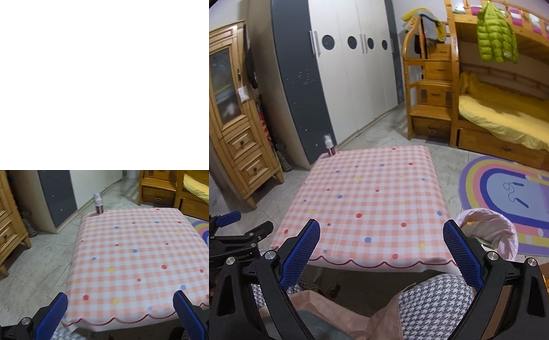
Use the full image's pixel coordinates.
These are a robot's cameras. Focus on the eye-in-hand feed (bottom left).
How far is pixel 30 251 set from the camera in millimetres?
1134

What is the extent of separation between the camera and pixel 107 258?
371 millimetres

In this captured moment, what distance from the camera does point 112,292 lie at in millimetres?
294

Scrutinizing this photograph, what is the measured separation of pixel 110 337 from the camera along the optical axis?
0.57 metres

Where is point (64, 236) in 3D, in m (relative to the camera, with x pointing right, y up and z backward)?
(-0.380, 0.176, -1.204)

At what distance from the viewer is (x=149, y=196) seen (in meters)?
1.44

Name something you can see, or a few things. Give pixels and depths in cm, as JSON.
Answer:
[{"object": "counter", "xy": [137, 259], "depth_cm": 35.5}]

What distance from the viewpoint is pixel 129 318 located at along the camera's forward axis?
0.815 ft

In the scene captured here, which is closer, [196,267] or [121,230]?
[196,267]

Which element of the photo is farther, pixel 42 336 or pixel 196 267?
pixel 196 267

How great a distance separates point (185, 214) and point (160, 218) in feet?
3.55

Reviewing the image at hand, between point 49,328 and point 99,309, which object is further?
point 99,309

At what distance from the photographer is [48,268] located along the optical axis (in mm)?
954

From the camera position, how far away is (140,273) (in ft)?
1.05

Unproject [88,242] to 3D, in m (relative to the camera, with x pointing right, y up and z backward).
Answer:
(-0.054, 0.040, -0.431)

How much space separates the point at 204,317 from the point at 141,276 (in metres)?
0.26

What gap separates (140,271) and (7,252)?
1.09 meters

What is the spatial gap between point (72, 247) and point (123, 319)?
0.91 m
